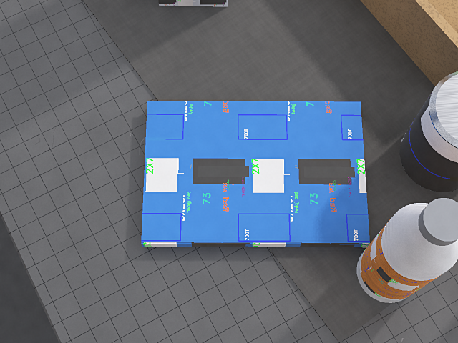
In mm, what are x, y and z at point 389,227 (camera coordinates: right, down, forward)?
(118, 41, 521)

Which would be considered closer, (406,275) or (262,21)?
(406,275)

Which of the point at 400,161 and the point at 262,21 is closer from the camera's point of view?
the point at 400,161

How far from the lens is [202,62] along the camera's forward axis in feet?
2.317

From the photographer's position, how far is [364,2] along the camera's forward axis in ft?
2.383

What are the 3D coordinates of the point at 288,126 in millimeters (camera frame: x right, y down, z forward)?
(56, -42, 670)

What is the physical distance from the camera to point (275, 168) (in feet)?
2.151

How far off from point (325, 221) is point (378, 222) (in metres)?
0.052

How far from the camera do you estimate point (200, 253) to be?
2.113 ft

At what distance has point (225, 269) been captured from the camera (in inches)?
25.18

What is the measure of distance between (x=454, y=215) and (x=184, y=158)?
0.888ft

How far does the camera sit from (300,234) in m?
0.635

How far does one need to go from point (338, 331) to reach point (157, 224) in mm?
186

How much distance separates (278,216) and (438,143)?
15.4cm

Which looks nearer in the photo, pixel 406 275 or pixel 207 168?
pixel 406 275

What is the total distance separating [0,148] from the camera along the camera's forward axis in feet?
2.220

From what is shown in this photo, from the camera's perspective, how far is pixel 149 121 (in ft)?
2.199
